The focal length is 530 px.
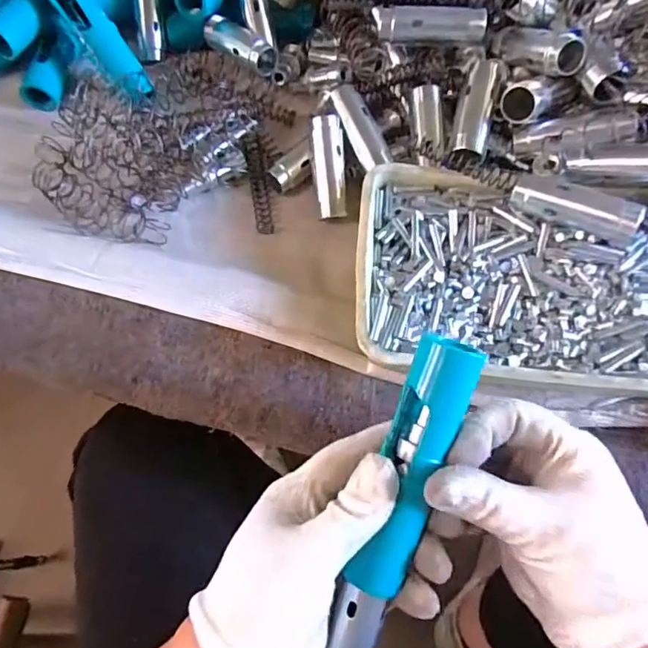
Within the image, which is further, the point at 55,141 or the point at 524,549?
the point at 55,141

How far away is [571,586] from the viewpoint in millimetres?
229

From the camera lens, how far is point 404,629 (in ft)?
2.724

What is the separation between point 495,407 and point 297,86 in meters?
0.302

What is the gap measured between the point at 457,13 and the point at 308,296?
0.210m

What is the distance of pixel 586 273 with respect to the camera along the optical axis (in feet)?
1.076

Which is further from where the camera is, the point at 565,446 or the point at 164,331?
the point at 164,331

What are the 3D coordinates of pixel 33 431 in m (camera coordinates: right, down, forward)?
(-0.634, 0.233, 1.123)

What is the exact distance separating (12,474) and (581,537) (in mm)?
1190

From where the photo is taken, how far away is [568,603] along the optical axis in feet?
0.758

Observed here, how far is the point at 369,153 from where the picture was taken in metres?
0.360

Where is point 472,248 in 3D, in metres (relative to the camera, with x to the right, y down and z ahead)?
(0.092, -0.047, 0.337)

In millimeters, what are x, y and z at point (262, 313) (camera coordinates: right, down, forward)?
(-39, -7, 332)

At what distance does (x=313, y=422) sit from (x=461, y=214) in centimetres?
16.1

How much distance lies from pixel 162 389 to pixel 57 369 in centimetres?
7.7

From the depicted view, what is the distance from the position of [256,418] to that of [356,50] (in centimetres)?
27.8

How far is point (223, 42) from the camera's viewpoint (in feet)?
1.289

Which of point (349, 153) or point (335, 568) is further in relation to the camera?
point (349, 153)

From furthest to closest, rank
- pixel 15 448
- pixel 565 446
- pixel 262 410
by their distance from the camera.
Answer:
pixel 15 448 > pixel 262 410 > pixel 565 446

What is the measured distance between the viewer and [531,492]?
0.778 feet

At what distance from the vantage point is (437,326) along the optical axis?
32.4 cm

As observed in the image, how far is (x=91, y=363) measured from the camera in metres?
0.345

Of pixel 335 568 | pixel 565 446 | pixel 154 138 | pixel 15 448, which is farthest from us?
pixel 15 448
